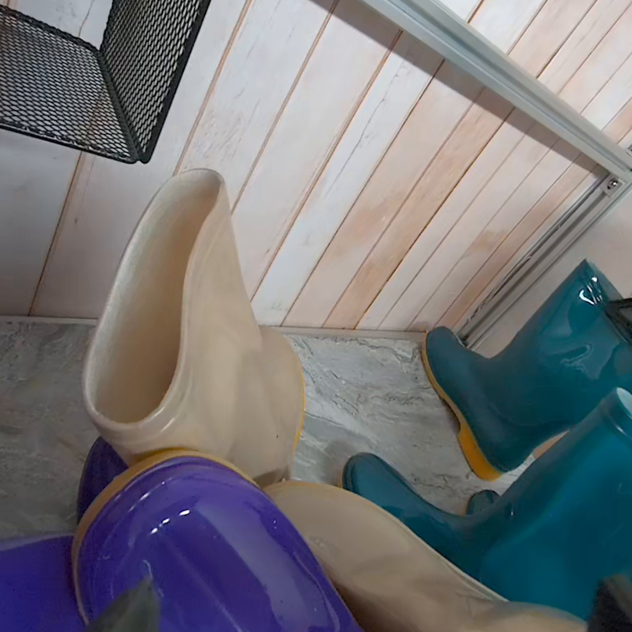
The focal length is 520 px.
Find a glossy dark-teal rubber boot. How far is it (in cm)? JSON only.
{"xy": [520, 418], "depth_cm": 64.3}
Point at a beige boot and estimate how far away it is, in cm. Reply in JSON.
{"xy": [193, 379], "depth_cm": 23.6}
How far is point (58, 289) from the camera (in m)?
0.479
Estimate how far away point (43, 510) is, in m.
0.367
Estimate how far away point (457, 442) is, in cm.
69.8
